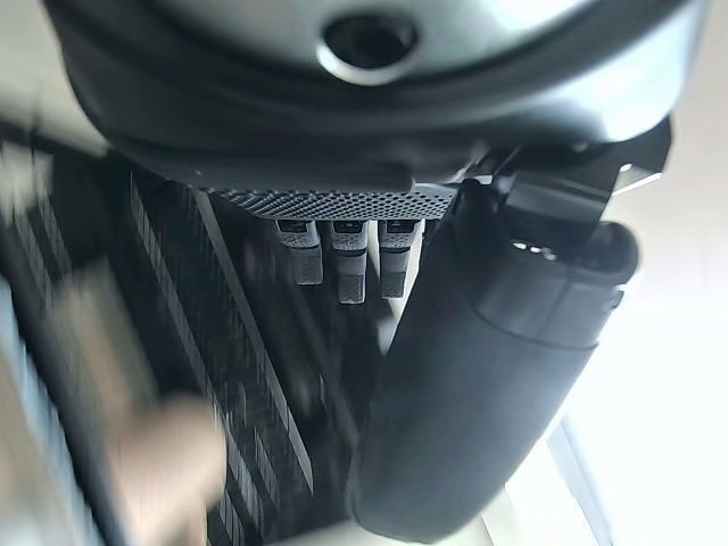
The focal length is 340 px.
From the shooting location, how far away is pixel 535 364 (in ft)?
0.228

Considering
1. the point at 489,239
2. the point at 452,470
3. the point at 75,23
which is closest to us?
the point at 75,23

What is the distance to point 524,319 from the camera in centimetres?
6.5

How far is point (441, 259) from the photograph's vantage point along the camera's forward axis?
0.072 m

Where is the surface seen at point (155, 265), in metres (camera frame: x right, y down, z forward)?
(-0.320, -0.031, 0.483)

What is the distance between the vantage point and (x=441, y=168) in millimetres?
61

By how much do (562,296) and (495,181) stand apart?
0.024 metres

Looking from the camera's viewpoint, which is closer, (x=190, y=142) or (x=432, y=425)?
(x=190, y=142)

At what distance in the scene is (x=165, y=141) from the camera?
5.5 cm

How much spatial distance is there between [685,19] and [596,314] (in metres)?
0.045

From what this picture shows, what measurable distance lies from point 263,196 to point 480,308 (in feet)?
0.189

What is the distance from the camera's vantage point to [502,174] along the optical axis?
0.197 ft

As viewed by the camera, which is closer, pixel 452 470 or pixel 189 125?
pixel 189 125

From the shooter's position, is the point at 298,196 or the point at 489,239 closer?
the point at 489,239

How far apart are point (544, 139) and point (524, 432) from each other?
61mm

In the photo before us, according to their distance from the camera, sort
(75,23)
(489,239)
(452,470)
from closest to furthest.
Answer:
(75,23) → (489,239) → (452,470)

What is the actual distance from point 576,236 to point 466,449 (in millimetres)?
53

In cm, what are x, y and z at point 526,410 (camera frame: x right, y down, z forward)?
(3.1, 2.7, 7.4)

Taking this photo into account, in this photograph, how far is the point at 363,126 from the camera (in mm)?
54

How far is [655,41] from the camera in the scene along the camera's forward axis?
44 millimetres

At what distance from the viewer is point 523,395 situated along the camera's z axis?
7.3 centimetres

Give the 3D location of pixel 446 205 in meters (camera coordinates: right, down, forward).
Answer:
(0.017, -0.022, 0.092)

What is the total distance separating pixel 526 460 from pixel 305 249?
0.110 metres
